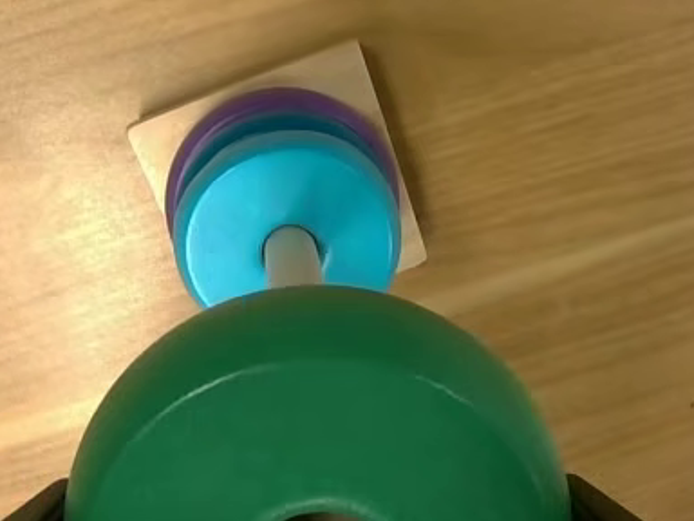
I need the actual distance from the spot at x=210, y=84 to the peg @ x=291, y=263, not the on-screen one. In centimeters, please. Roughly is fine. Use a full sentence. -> The distance from the spot at x=210, y=84 to the peg @ x=291, y=263 is 11 cm.
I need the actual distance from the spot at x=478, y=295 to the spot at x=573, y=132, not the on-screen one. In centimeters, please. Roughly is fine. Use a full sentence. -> The distance from the spot at x=478, y=295 to the spot at x=573, y=132 is 7 cm.
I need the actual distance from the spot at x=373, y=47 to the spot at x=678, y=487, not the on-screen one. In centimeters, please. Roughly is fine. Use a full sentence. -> The distance from the spot at x=373, y=47 to the spot at x=678, y=487 is 25 cm.
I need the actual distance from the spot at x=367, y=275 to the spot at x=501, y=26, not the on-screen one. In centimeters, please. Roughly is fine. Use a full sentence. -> The distance from the spot at x=367, y=275 to the spot at x=501, y=26 is 11 cm.
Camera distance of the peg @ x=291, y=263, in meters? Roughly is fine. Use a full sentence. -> In this image, the depth of the peg @ x=291, y=263 is roughly 0.17 m.
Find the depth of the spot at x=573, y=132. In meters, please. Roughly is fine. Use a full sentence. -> The distance between the lens and the spot at x=573, y=132 is 0.27 m.
